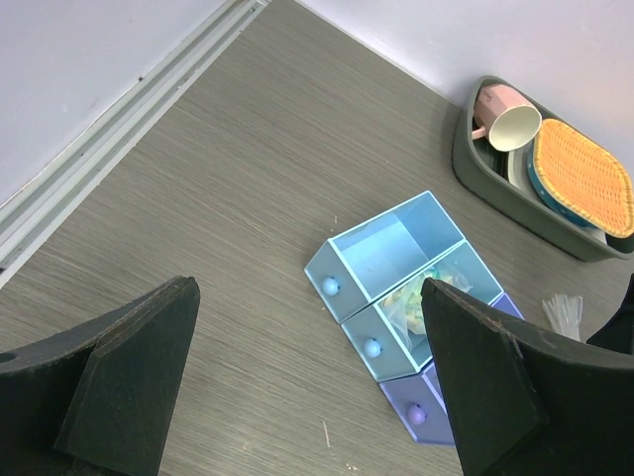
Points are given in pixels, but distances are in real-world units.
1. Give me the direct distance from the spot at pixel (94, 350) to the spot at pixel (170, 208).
That's roughly 35cm.
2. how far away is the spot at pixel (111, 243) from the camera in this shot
The camera is 37cm from the spot at pixel (111, 243).
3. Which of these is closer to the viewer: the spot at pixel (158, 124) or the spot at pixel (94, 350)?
The spot at pixel (94, 350) is the nearer one.
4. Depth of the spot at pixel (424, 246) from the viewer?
Approximately 51cm.
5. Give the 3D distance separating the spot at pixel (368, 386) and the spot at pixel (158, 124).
About 38cm, straight-line.
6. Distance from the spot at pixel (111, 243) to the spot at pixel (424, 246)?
Just about 36cm.
